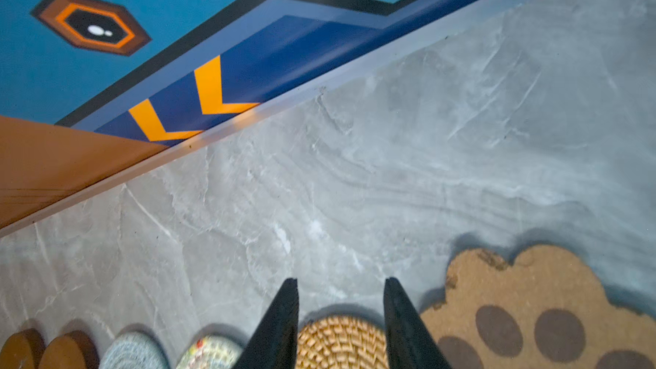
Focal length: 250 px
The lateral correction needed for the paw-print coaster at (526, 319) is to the right.
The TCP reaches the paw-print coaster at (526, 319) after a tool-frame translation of 10 cm to the right, 5 cm down and 2 cm forward.
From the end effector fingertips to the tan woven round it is 10 cm.
